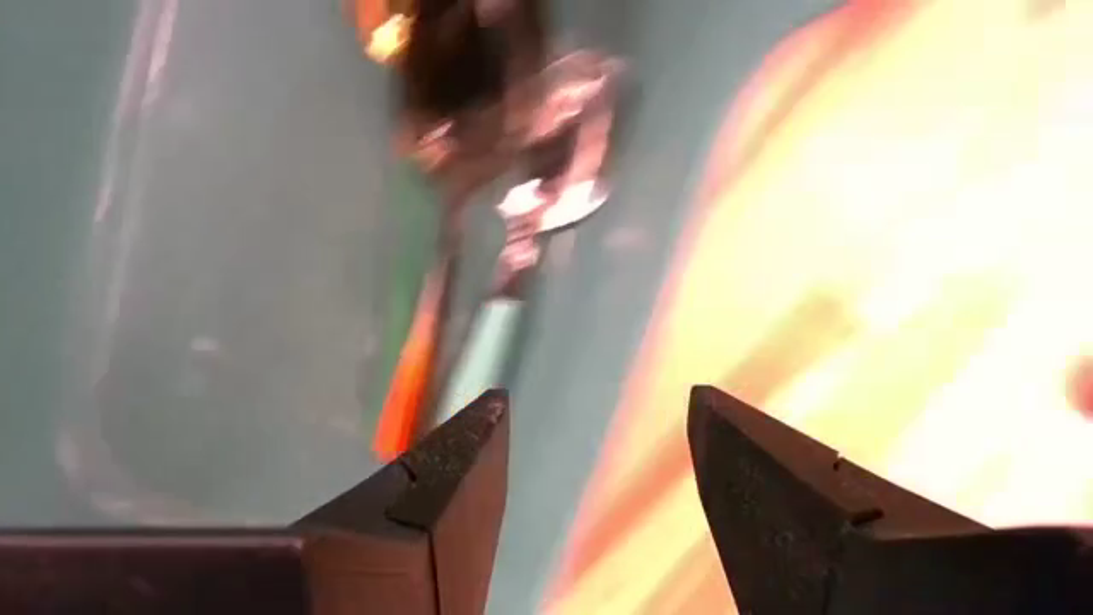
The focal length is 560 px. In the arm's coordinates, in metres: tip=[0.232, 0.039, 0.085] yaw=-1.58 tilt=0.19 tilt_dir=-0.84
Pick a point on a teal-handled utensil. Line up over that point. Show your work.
Teal-handled utensil: pixel (496, 333)
Spot straight below the gripper: (541, 303)
Offset right in the picture ≈ -0.018 m
Offset up in the picture ≈ -0.011 m
Picture right, in the arm's axes = (cos(yaw), sin(yaw)) = (cos(-1.58), sin(-1.58)) = (-0.009, -1.000)
Picture up, in the arm's axes = (-sin(yaw), cos(yaw)) = (1.000, -0.009)
Move = offset right · picture right + offset up · picture up = -0.018 · (-0.009, -1.000) + (-0.011) · (1.000, -0.009) = (-0.011, 0.018) m
Goal = tip + move = (0.232, 0.039) + (-0.011, 0.018) = (0.221, 0.057) m
Distance to move = √((-0.011)² + 0.018²) = 0.021 m
Lined up before the move (within 0.02 m)? 0.021 ≥ 0.02, so no
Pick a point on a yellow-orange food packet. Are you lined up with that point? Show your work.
Yellow-orange food packet: pixel (854, 257)
Spot straight below the gripper: (541, 303)
Offset right in the picture ≈ 0.130 m
Offset up in the picture ≈ 0.014 m
Picture right, in the arm's axes = (cos(yaw), sin(yaw)) = (cos(-1.58), sin(-1.58)) = (-0.009, -1.000)
Picture up, in the arm's axes = (-sin(yaw), cos(yaw)) = (1.000, -0.009)
Move = offset right · picture right + offset up · picture up = 0.130 · (-0.009, -1.000) + 0.014 · (1.000, -0.009) = (0.013, -0.130) m
Goal = tip + move = (0.232, 0.039) + (0.013, -0.130) = (0.245, -0.091) m
Distance to move = √(0.013² + (-0.130)²) = 0.131 m
Lined up (within 0.02 m)? 0.131 ≥ 0.02, so no
